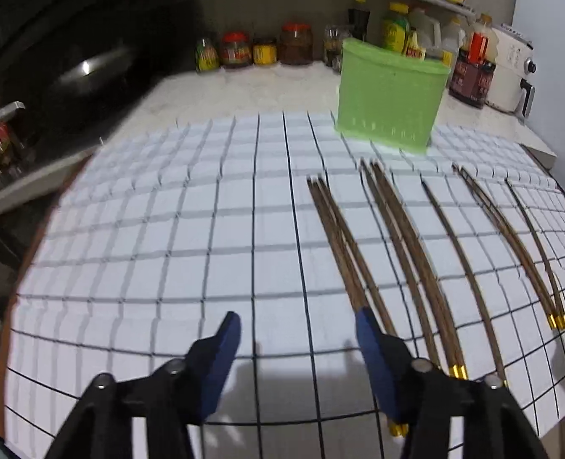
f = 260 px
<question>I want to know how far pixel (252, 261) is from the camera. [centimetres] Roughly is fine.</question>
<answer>22 cm.</answer>
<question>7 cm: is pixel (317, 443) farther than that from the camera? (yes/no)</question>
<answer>Yes.</answer>
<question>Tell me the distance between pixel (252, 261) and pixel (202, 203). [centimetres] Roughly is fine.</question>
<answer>9 cm.</answer>
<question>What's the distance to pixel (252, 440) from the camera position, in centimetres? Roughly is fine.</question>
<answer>13 cm.</answer>
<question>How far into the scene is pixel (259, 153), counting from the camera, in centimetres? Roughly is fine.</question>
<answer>32 cm.</answer>
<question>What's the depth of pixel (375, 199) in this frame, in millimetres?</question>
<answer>262 mm.</answer>
